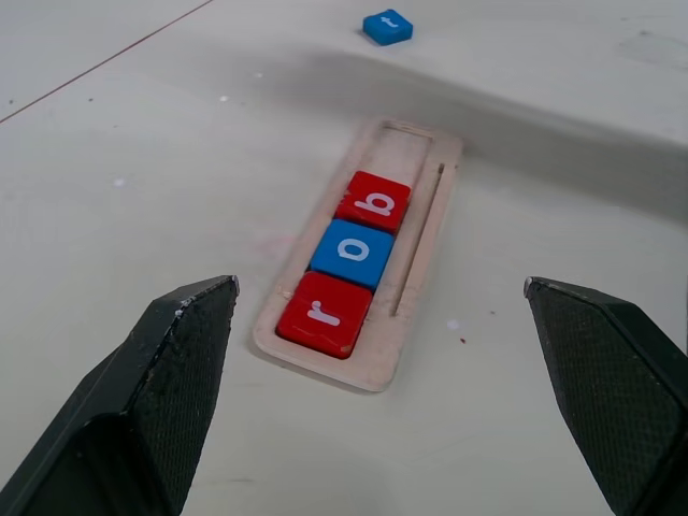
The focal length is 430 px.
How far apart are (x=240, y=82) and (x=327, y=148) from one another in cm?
8.5

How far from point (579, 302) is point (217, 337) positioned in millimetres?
72

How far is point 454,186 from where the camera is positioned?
232 mm

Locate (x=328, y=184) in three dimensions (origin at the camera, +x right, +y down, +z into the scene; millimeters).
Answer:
(-8, -41, 225)

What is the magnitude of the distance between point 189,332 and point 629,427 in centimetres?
7.4

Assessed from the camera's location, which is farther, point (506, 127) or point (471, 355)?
point (506, 127)

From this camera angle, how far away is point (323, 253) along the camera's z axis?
19.2cm

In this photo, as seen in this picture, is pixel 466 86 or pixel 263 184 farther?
pixel 466 86

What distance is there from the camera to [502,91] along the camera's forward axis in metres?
0.29

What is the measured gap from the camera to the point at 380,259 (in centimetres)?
19.1

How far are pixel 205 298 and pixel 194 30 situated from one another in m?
0.30

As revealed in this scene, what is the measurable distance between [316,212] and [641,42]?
0.34 meters

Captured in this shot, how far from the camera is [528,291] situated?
0.10 metres

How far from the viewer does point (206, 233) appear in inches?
7.80

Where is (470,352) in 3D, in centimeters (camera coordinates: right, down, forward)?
(5.2, 3.7, 17.3)

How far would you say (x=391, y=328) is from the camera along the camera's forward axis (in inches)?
6.85

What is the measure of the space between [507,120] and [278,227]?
17.1 centimetres

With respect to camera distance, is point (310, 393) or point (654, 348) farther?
point (310, 393)

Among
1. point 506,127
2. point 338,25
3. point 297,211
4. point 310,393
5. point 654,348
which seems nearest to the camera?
point 654,348

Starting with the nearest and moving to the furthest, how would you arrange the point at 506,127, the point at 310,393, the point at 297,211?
the point at 310,393, the point at 297,211, the point at 506,127

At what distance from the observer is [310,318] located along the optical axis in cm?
17.2

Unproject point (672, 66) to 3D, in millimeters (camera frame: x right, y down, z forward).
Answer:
(260, -155, 329)

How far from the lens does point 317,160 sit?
0.24m
